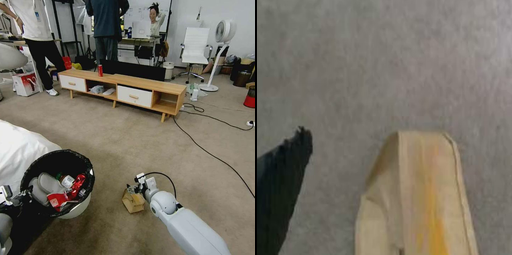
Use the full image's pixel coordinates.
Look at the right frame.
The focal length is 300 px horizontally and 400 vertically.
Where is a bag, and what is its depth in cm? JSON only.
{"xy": [420, 239], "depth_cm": 24.3}
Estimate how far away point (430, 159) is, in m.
0.29
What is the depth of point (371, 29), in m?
0.40
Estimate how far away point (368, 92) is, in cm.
36.2
